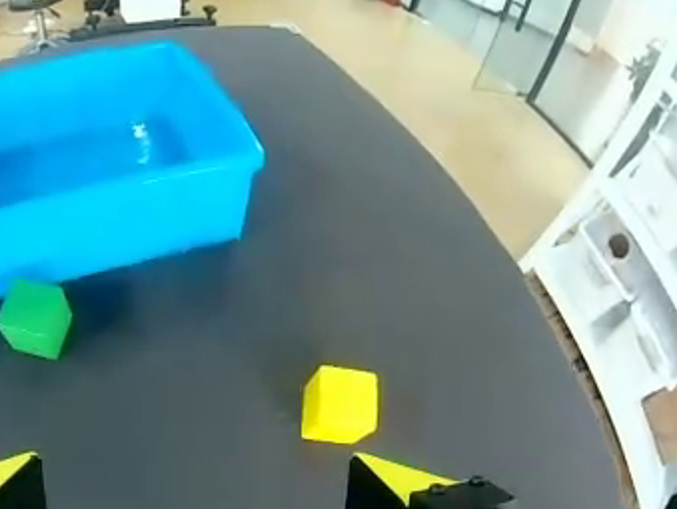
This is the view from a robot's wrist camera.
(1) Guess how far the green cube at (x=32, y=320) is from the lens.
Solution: It's 165 millimetres away.
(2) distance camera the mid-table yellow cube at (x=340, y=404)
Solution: About 187 millimetres.
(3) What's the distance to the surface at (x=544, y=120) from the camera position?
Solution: I'd estimate 2648 millimetres.
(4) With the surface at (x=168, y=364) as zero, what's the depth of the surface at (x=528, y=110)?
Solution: Around 2437 millimetres deeper.
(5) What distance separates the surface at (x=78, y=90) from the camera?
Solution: Looks like 270 millimetres.
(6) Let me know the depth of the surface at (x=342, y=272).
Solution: Estimated at 273 millimetres.
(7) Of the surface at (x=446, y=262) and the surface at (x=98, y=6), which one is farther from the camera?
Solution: Looks like the surface at (x=98, y=6).
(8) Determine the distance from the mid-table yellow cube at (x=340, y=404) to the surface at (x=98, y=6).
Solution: They're about 3119 millimetres apart.
